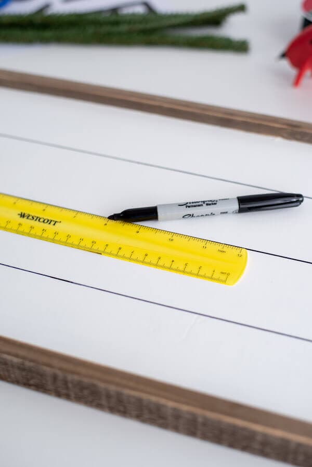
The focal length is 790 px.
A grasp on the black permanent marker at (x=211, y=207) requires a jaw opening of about one centimetre.
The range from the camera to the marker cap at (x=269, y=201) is sixty centimetres.
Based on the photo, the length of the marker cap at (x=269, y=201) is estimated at five centimetres.
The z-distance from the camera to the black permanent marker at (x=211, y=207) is sixty centimetres.
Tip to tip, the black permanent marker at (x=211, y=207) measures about fifteen centimetres.
